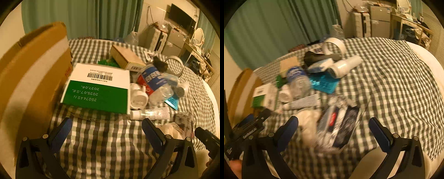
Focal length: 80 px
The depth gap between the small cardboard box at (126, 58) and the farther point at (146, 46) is 111.9 cm.
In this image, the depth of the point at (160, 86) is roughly 14.3 cm.
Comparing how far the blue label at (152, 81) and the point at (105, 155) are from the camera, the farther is the blue label at (152, 81).
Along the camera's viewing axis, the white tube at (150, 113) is 15.5 cm out.
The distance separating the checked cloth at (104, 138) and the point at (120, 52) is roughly 19.3 cm.
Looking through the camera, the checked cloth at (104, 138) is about 13.5 cm away.
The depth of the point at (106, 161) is 11.1 cm.
